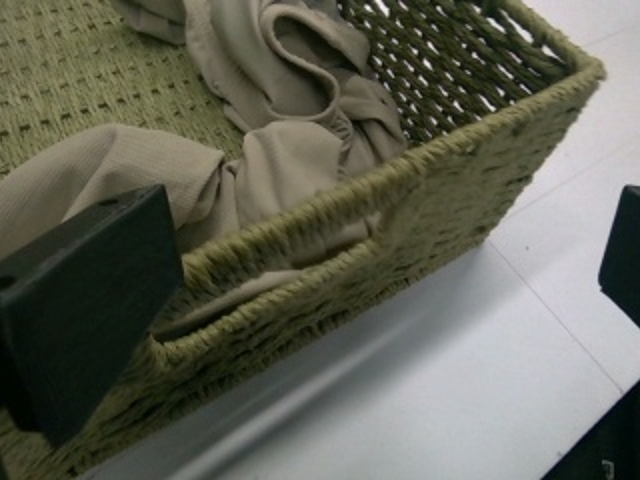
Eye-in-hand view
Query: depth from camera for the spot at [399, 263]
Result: That's 19.6 centimeters.
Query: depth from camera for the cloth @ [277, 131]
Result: That's 20.1 centimeters.
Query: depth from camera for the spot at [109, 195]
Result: That's 16.8 centimeters.
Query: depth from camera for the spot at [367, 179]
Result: That's 11.6 centimeters.
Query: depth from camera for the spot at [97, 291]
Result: That's 6.9 centimeters.
